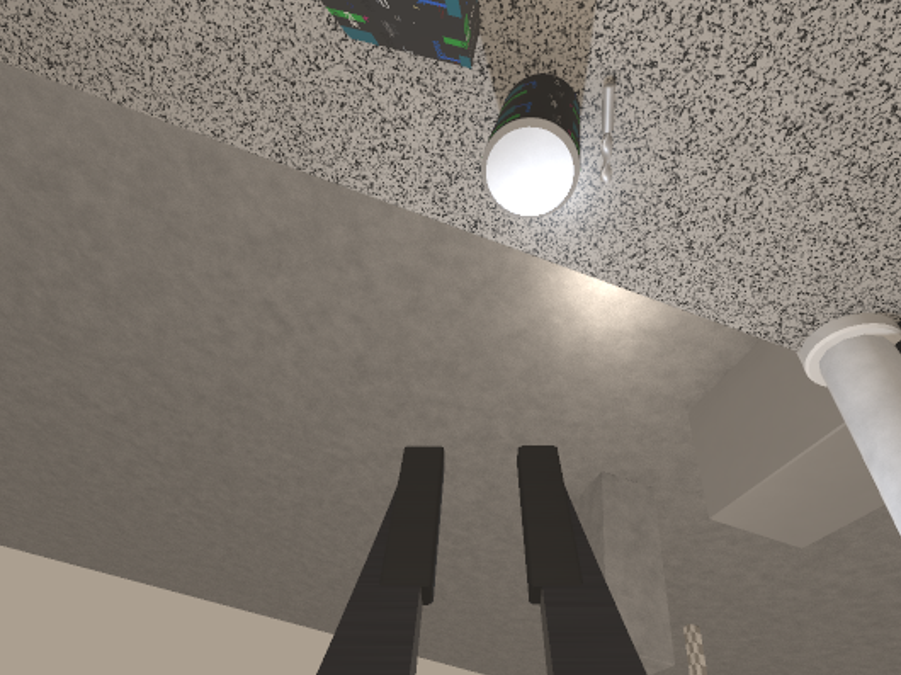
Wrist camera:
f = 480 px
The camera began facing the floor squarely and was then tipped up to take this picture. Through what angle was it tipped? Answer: 41°
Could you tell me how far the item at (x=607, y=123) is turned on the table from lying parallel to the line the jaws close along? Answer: 82°
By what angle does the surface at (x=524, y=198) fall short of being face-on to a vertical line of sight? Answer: 0°
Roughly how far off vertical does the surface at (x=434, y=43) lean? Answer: 29°
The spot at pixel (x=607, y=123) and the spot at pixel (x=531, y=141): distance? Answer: 0.13 meters
